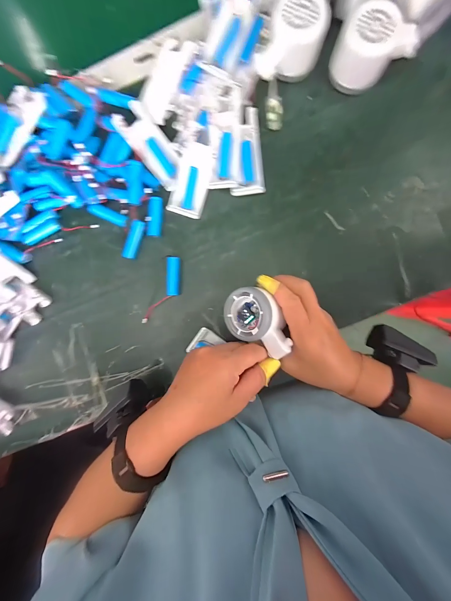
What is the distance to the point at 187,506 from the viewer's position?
0.710ft

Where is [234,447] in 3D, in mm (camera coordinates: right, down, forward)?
(9, 153, 246)

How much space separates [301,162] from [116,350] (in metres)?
0.354

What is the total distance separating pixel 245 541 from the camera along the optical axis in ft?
0.591

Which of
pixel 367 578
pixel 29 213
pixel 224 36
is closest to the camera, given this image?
pixel 367 578

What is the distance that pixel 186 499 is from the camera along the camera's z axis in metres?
0.222

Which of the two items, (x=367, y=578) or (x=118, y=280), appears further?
(x=118, y=280)

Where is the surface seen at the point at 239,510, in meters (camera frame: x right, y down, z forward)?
(0.012, 0.178, 0.199)

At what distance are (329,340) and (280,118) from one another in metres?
0.278

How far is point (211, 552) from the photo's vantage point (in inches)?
7.13

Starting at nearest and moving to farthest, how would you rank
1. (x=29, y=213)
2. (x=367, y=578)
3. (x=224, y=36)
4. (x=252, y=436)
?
(x=367, y=578) → (x=252, y=436) → (x=224, y=36) → (x=29, y=213)

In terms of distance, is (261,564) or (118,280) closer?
(261,564)

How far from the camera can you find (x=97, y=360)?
32.9cm

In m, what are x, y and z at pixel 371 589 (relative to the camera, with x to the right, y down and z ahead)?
(0.091, 0.179, 0.146)

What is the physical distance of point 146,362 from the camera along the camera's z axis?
1.069 ft

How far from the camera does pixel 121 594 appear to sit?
182 millimetres

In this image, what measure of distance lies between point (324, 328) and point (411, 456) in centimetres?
13.3

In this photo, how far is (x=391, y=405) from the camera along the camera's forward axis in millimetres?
260

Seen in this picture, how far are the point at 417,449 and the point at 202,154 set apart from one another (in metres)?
0.392

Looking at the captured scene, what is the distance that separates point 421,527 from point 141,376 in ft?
0.995

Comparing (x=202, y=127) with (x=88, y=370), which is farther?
(x=88, y=370)

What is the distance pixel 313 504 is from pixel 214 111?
1.383 feet

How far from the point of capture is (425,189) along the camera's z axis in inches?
11.60
